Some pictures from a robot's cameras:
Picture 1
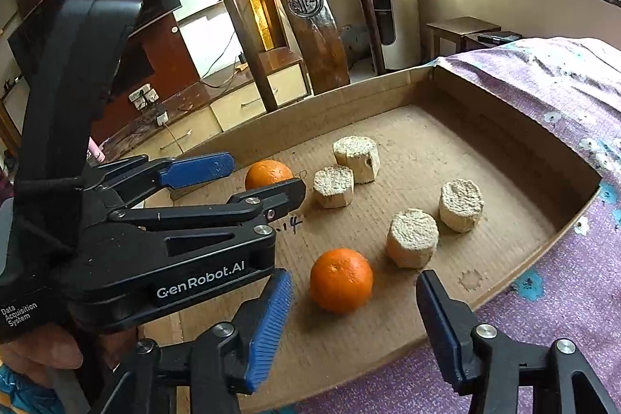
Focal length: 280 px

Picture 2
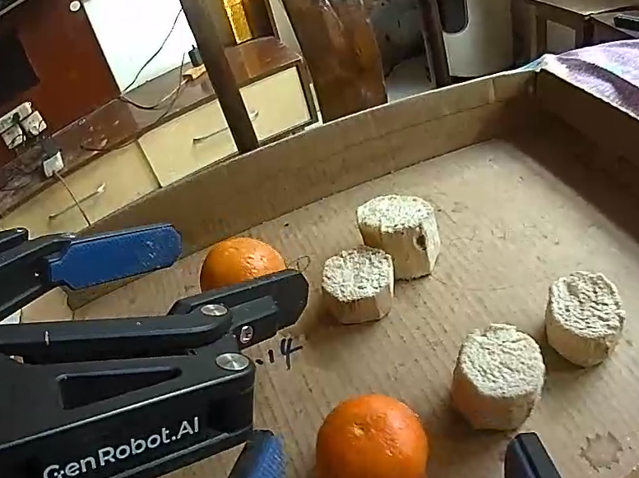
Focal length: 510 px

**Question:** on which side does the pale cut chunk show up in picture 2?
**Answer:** right

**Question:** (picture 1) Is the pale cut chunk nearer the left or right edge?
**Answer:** right

